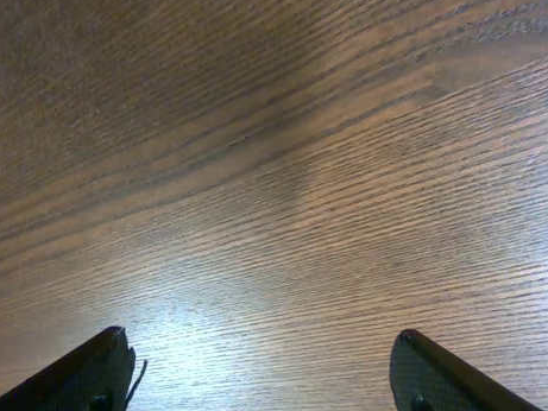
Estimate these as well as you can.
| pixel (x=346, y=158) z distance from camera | 14cm |
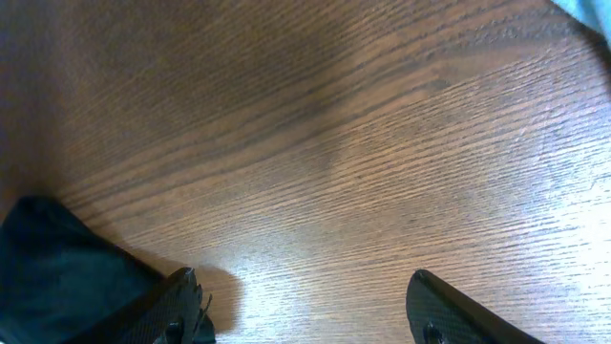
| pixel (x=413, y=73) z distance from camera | 12cm |
